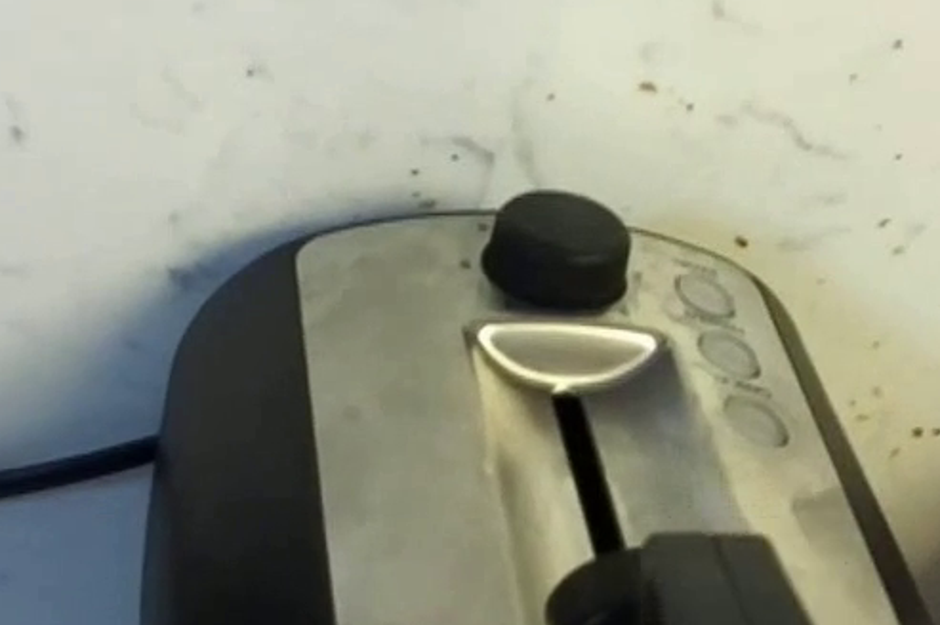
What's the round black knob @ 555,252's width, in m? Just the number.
0.026
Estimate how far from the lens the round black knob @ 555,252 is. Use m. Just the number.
0.263
